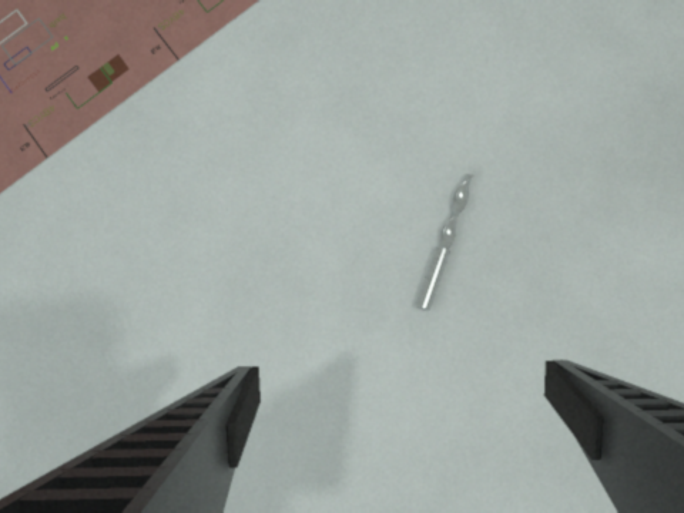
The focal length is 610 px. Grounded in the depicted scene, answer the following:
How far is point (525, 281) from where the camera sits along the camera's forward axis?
0.925 feet

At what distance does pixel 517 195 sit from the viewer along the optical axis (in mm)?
288

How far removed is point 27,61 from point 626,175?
3.791 ft

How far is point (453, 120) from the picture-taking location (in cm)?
29.6

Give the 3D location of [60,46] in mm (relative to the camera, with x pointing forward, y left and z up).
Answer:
(1136, 518, 387)

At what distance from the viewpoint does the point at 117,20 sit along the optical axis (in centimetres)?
113.5

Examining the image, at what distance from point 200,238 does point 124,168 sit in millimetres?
53

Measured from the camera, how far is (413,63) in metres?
0.30

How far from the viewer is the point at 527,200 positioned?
287mm

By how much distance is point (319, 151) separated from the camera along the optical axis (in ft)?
0.98

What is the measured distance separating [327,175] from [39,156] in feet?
3.22

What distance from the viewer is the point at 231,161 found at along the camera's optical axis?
0.992 feet

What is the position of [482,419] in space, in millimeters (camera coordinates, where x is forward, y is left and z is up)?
(274, -63, -74)

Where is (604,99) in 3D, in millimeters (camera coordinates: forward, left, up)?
(292, -127, 76)

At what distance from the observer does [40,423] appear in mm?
291

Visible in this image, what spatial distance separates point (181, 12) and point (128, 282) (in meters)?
0.97

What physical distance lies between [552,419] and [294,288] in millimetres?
132
